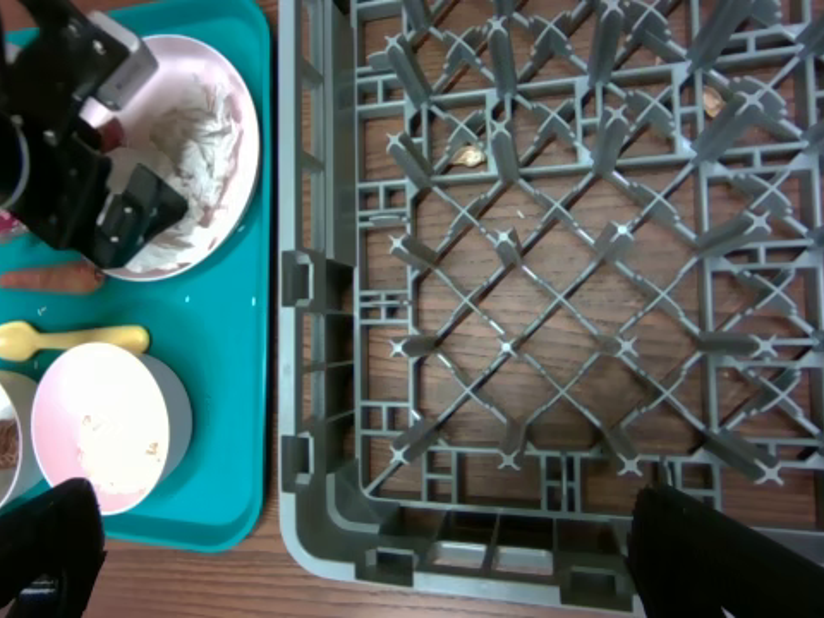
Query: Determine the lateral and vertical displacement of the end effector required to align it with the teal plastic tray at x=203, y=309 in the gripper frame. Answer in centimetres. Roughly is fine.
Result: Left: 12 centimeters and down: 10 centimeters.
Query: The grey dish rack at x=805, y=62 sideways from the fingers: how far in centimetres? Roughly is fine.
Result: Right: 24 centimeters.
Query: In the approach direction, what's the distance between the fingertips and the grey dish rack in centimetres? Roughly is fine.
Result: Approximately 25 centimeters.
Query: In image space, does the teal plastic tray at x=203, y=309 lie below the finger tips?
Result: No.
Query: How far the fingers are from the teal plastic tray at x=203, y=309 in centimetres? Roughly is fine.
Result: Approximately 34 centimeters.
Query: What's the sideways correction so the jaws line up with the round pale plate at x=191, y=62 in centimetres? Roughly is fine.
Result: Left: 13 centimeters.
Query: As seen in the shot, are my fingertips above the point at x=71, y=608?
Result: Yes.
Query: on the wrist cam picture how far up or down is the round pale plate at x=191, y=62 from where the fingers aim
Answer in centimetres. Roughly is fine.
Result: Up: 7 centimeters.
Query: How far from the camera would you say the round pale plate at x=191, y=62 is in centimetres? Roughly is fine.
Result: Approximately 41 centimeters.
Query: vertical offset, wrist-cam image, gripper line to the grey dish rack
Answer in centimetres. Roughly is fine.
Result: Up: 7 centimeters.
